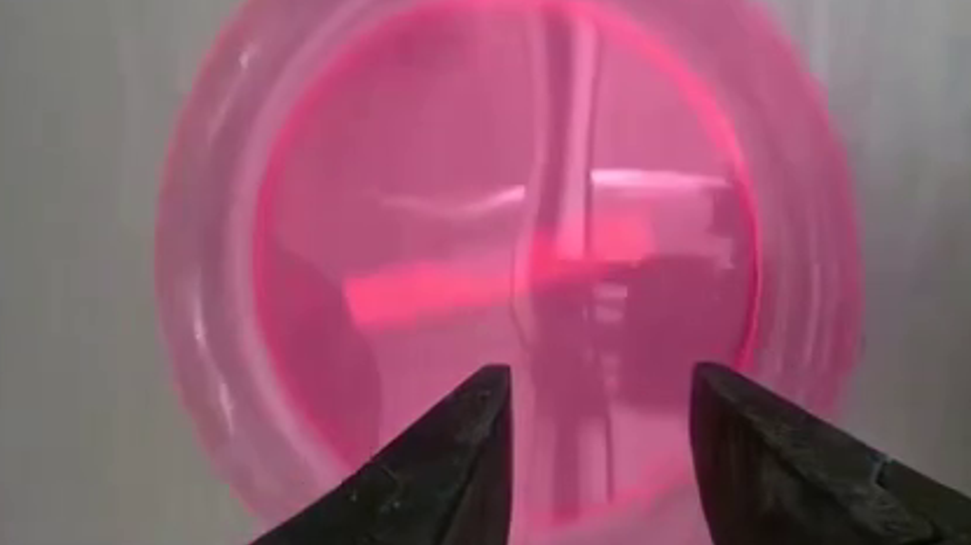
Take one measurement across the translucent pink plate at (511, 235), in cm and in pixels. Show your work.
True size ~ 17.2 cm
Edges: (188, 100), (841, 389)
Apparent size = sqrt((841 - 188)**2 + (389 - 100)**2) = 714 px
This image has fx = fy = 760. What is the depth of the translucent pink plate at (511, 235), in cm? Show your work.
Distance = focal length * true size / apparent size = 760 * 17.2 / 714 = 18.3 cm
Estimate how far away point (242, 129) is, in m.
0.191
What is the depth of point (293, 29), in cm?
18.6
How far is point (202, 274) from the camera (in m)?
0.196
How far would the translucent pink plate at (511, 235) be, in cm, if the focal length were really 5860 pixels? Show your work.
Distance = focal length * true size / apparent size = 5860 * 17.2 / 714 = 141.2 cm
